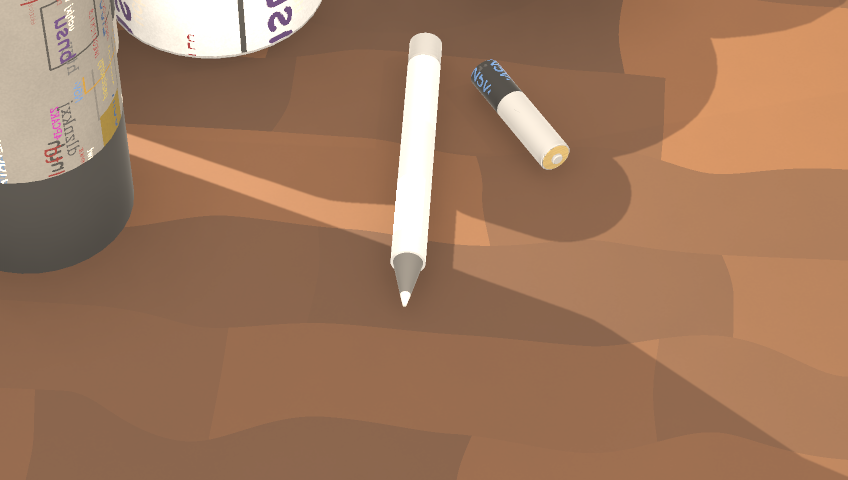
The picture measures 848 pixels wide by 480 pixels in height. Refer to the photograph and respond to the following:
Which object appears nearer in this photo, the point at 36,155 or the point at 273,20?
the point at 36,155

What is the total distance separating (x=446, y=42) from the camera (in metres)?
0.808

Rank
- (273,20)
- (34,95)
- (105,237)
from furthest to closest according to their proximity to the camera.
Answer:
(273,20), (105,237), (34,95)

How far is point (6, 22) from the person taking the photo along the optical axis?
66.4 centimetres

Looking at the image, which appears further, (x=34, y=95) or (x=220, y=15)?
(x=220, y=15)

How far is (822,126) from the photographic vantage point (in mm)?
782

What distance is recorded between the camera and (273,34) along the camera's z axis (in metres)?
0.797

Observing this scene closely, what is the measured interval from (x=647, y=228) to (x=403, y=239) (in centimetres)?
7.7

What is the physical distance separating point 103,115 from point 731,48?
21.7 cm

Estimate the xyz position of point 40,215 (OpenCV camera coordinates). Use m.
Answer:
(-0.113, -0.007, 0.722)

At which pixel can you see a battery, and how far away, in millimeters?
(520, 114), 771 millimeters

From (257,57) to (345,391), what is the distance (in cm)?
14.3

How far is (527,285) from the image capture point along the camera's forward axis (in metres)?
0.737

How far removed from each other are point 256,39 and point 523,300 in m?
0.133

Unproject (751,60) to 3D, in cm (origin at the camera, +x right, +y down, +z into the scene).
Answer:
(10.7, -5.9, 80.2)

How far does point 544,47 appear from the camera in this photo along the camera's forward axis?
80.6 cm

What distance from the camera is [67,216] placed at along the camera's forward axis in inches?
28.60

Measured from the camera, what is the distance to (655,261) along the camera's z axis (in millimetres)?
744
